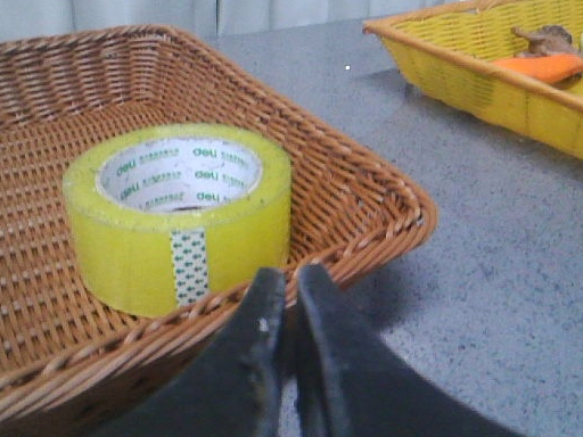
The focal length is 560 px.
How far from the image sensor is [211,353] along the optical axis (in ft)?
0.26

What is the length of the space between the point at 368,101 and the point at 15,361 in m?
0.37

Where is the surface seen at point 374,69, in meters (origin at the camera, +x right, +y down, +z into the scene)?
(0.088, -0.158, 0.590)

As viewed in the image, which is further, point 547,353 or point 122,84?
point 122,84

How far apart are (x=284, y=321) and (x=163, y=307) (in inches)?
6.86

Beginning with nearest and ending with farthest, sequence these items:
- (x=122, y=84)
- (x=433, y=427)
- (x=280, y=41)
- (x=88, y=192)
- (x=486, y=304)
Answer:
(x=433, y=427) → (x=88, y=192) → (x=486, y=304) → (x=122, y=84) → (x=280, y=41)

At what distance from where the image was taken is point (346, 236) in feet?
0.96

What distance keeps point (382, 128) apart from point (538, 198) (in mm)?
138

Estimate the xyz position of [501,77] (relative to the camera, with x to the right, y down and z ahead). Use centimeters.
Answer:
(15.2, -10.2, 40.3)

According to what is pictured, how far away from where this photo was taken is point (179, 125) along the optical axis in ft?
1.04

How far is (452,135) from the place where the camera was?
462 millimetres

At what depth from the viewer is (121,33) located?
1.450ft

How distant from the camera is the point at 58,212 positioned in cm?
33.8

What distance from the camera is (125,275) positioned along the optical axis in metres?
0.25

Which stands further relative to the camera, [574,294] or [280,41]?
[280,41]

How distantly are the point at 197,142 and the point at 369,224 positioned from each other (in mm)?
105

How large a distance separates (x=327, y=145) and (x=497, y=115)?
0.20 metres

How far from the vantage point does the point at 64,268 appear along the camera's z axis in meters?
0.30

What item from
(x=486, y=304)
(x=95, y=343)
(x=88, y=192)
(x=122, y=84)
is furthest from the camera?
(x=122, y=84)

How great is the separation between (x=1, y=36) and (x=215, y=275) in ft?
1.51

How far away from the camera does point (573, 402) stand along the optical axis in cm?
25.6

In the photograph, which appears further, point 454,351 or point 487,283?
point 487,283

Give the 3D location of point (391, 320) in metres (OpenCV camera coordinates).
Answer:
(0.051, 0.051, 0.291)
